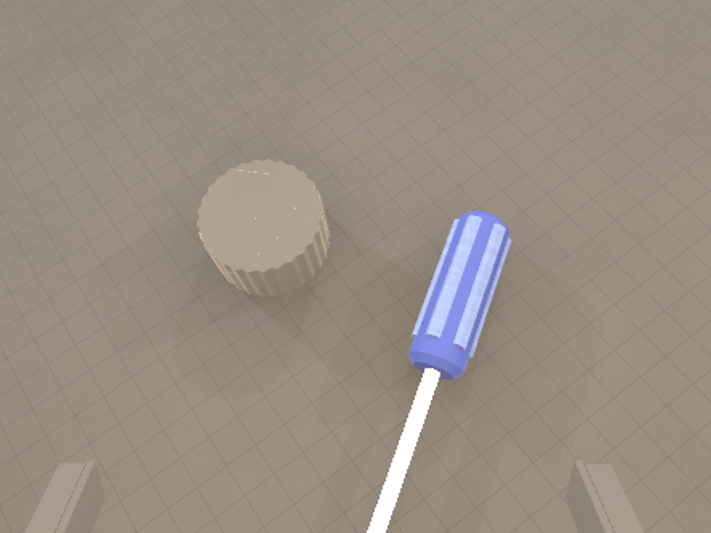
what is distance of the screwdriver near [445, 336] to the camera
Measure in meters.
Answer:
The depth is 0.239 m.
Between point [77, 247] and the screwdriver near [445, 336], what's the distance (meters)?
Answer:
It comes to 0.172 m.
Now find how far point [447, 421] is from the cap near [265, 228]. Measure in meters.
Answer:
Around 0.104 m, point to point.
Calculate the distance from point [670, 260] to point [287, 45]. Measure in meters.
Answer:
The distance is about 0.206 m.
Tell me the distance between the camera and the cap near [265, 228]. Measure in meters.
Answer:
The depth is 0.257 m.
